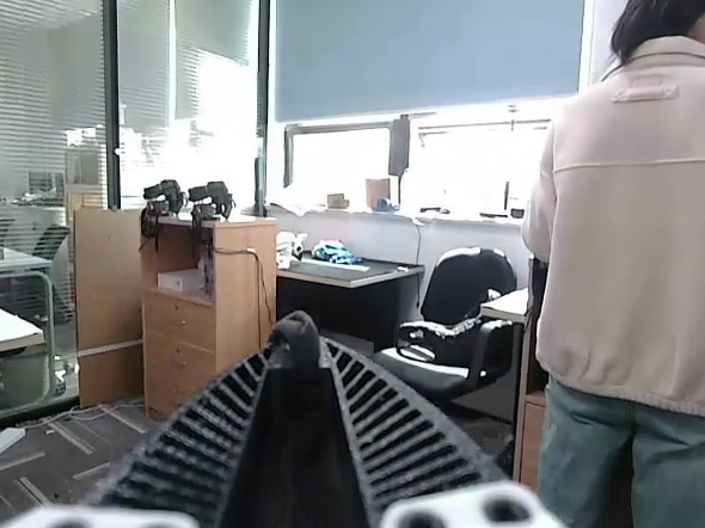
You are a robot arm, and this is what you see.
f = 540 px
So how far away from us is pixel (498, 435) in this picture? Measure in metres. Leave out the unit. 2.43
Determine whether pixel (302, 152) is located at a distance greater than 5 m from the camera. No.
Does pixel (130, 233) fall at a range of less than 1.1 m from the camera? No.
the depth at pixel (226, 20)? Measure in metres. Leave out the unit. 2.96
